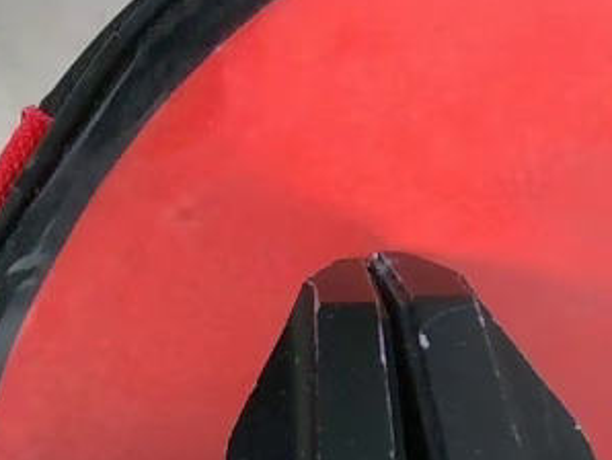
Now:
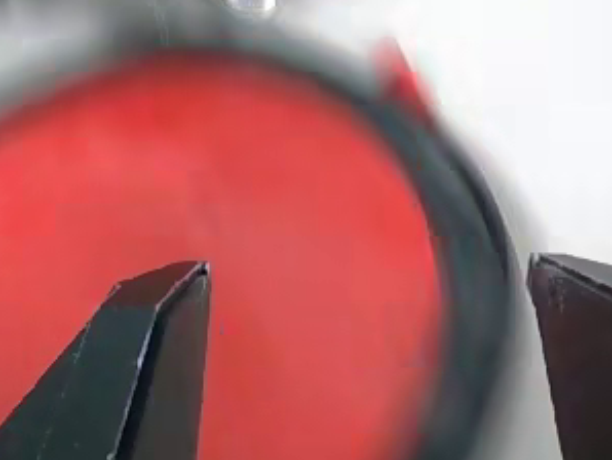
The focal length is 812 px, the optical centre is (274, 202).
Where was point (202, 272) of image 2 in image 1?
on the gripper
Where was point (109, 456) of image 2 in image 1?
on the gripper
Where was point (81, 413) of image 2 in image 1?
on the gripper
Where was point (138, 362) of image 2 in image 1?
on the gripper
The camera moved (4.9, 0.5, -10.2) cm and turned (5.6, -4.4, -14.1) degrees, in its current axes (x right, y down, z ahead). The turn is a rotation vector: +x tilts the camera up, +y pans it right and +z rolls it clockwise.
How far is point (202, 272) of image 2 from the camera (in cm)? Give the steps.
Same point in image 1: it moves with the camera, so can't triangulate
Depth by eye: about 10.2 cm
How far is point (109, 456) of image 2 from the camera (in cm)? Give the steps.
Same point in image 1: it moves with the camera, so can't triangulate
Depth by eye: about 6.4 cm
